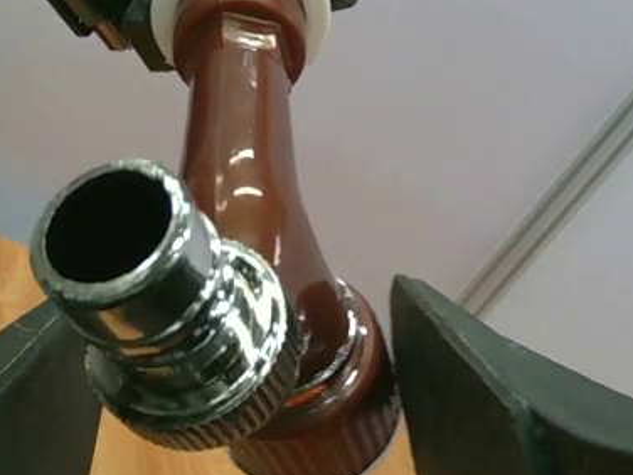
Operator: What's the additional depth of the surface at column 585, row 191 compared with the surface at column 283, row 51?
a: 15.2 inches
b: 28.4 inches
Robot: b
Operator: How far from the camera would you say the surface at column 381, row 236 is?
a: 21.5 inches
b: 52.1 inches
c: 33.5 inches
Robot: c
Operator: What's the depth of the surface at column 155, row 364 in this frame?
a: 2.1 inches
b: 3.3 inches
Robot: b
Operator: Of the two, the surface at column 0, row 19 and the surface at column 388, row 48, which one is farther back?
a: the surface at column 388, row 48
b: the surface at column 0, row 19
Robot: a
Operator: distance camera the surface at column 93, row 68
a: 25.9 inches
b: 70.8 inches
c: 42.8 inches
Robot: a
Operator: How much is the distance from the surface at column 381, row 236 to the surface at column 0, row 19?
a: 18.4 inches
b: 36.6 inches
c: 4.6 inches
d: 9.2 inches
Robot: a
